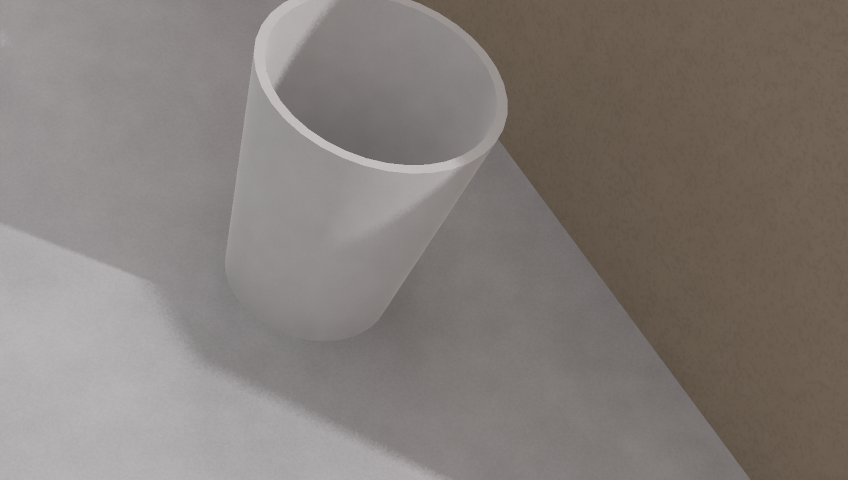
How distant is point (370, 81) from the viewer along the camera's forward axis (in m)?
0.665

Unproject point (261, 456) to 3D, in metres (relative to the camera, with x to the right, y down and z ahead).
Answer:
(-0.044, 0.059, 0.632)

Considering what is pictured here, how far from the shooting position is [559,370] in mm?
686

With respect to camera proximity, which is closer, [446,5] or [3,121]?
[3,121]

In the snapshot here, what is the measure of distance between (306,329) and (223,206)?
0.177 feet

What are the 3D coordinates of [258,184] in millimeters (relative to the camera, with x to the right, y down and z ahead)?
(-45, -15, 630)

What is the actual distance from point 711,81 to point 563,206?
0.288 ft

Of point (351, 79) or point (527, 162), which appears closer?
point (351, 79)

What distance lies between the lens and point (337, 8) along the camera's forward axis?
25.46 inches

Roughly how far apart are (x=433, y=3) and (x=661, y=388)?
0.512ft

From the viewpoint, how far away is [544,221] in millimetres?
728

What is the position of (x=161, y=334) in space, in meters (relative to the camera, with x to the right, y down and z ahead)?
(-0.074, 0.027, 0.651)

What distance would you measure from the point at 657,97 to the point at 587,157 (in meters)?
0.042

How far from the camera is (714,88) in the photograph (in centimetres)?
65.4

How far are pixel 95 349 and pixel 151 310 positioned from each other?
23mm

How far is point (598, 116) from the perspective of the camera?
0.701 metres

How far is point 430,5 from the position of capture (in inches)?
30.05

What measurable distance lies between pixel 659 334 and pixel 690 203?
0.155 ft

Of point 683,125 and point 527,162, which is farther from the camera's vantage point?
point 527,162

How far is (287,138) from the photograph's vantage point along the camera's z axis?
0.607 meters

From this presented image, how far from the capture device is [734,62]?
2.115ft
